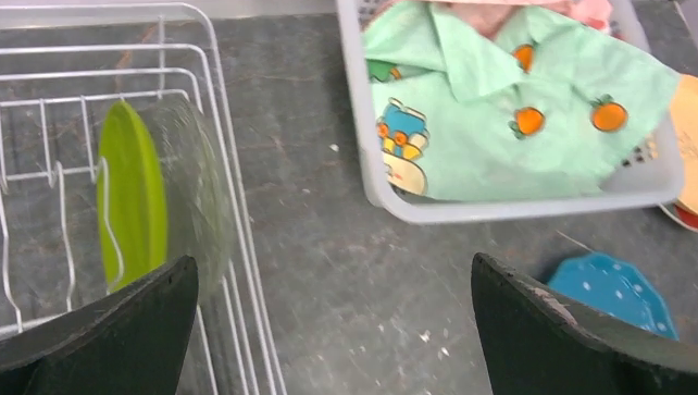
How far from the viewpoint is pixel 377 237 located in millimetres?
459

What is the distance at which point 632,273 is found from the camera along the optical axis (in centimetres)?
53.1

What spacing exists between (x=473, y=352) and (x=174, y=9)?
1.451ft

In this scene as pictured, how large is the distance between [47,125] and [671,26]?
0.847 meters

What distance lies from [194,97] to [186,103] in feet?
0.053

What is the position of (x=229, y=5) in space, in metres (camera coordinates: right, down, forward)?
(-0.120, -0.193, 0.473)

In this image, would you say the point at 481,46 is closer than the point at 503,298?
No

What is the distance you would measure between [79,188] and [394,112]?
29.0 cm

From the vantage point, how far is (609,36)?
0.513 meters

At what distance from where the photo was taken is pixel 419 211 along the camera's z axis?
36.1 centimetres

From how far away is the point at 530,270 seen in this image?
511 mm

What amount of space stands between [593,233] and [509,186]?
0.518 feet

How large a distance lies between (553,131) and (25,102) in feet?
1.657

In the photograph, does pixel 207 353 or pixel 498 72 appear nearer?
pixel 207 353

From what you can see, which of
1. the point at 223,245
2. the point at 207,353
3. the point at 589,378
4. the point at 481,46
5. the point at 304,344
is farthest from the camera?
the point at 481,46

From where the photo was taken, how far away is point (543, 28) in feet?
1.689

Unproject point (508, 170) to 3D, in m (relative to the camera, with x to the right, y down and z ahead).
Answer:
(0.165, -0.028, 0.492)

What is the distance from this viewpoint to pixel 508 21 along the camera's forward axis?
51.8cm

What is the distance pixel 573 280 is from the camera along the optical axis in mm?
512

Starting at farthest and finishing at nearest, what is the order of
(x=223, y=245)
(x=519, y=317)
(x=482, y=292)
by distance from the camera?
(x=223, y=245) > (x=482, y=292) > (x=519, y=317)

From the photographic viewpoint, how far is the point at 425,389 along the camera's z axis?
1.425 feet

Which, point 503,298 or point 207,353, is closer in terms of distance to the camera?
point 503,298

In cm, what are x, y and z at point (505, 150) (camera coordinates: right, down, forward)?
(16.6, -4.9, 50.5)
